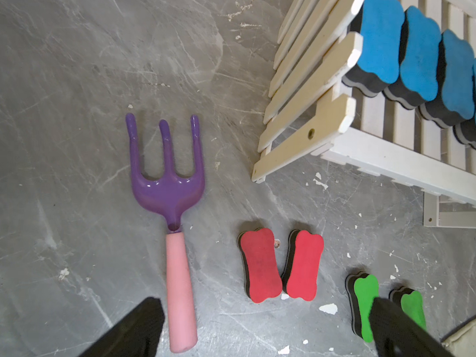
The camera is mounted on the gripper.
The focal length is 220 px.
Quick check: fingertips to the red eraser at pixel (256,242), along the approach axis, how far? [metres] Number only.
0.128
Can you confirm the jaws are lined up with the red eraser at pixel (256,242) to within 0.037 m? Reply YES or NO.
NO.
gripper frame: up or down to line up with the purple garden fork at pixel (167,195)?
down
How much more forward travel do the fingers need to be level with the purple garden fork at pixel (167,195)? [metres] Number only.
0.139
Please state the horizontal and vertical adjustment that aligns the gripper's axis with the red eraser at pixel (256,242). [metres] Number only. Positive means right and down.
(-0.007, 0.074)
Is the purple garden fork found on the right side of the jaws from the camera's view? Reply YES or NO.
NO.
